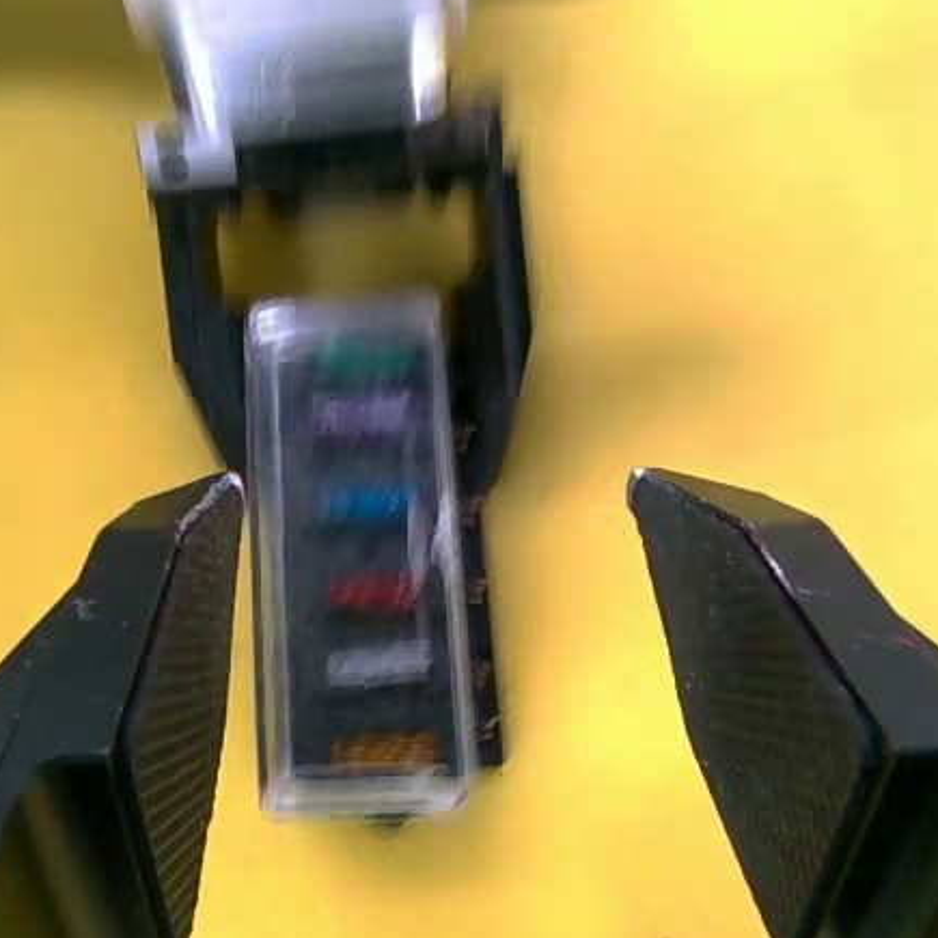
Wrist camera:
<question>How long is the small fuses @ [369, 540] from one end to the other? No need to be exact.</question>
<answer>10cm</answer>
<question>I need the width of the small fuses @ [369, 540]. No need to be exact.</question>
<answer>4cm</answer>
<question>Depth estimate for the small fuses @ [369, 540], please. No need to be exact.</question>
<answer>16cm</answer>
